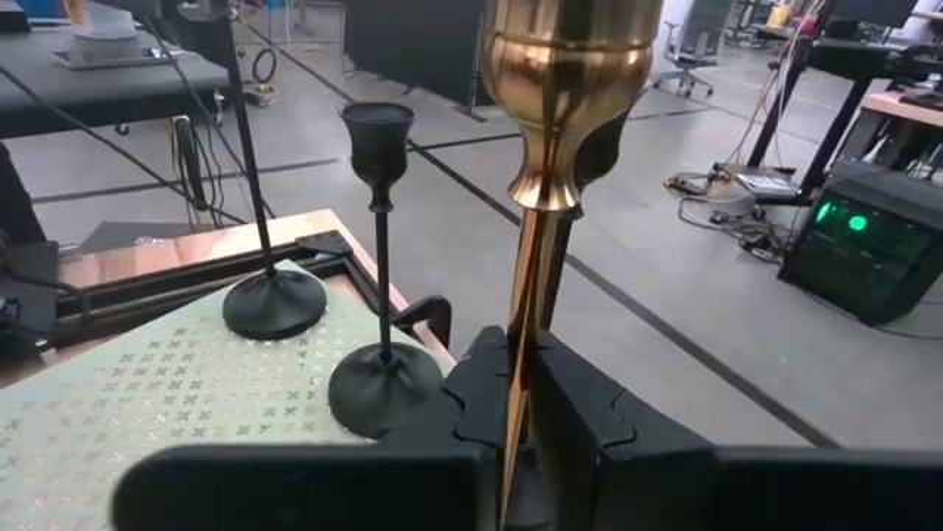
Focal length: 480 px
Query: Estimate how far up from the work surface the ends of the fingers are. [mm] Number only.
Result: 156
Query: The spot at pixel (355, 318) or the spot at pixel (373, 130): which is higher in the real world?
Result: spot at pixel (373, 130)
